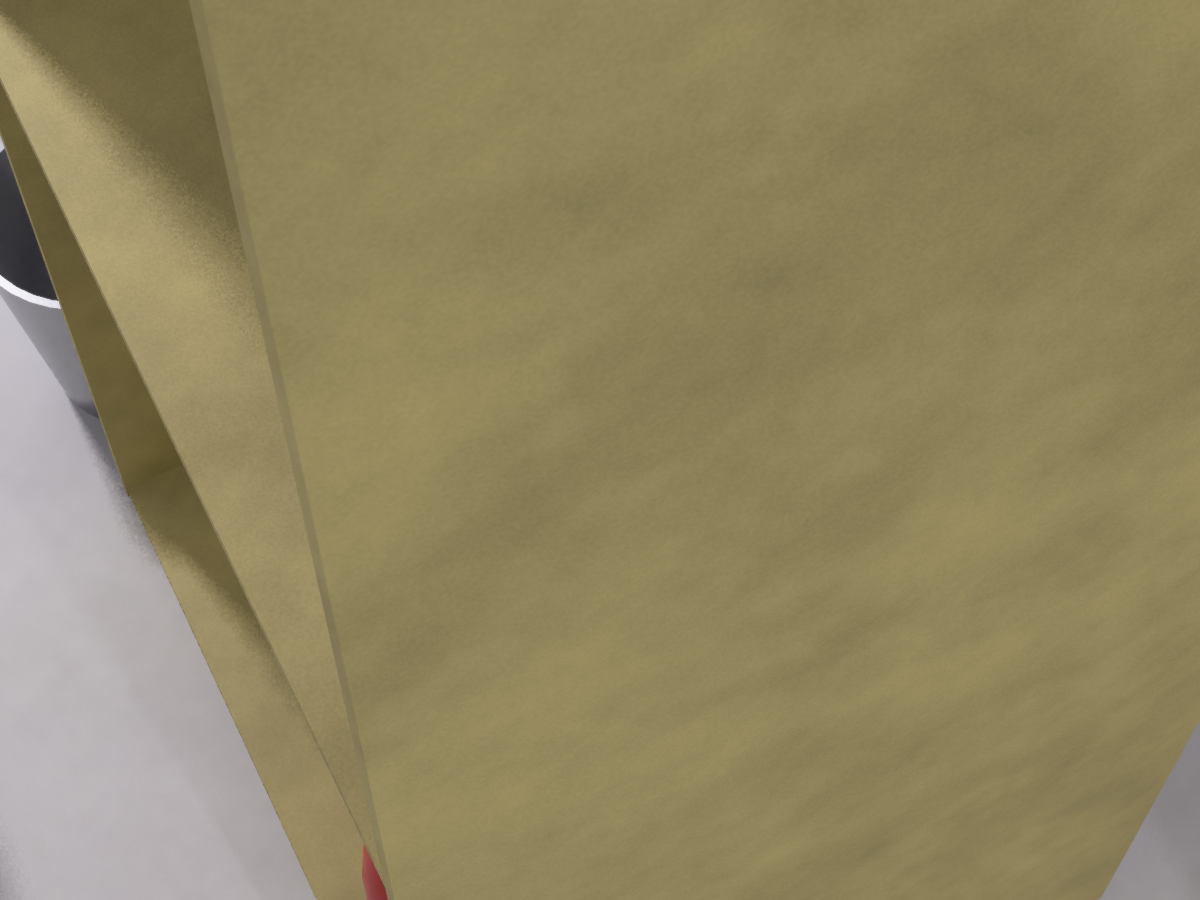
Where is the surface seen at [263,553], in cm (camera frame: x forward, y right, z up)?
(60.1, -8.0, -2.5)

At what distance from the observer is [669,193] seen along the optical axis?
359 mm

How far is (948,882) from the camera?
30.47 inches

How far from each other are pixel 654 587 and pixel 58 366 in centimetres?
52.5

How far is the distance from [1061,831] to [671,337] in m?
0.437

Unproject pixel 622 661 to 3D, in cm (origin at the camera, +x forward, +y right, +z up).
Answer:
(49.8, 0.4, -4.2)

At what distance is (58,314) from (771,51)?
0.594 meters

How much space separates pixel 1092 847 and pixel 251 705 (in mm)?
308

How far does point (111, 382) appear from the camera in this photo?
0.904 metres

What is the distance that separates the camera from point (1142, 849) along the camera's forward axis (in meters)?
0.908

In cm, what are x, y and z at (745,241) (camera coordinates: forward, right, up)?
(38.1, 2.2, 3.1)

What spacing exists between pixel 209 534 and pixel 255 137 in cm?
66.9

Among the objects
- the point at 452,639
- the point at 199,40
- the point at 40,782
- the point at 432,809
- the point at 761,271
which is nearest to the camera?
the point at 199,40

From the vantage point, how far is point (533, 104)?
0.325 metres

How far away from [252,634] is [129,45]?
12.59 inches

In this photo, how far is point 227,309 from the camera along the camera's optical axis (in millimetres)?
634

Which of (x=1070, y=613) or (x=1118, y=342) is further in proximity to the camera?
(x=1070, y=613)

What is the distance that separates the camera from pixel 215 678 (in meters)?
0.931

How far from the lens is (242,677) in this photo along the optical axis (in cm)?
93.1

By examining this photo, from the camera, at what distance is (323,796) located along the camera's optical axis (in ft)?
2.983

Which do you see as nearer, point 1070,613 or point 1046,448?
point 1046,448

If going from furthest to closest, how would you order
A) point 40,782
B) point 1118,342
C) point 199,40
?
point 40,782, point 1118,342, point 199,40

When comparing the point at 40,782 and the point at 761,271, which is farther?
the point at 40,782
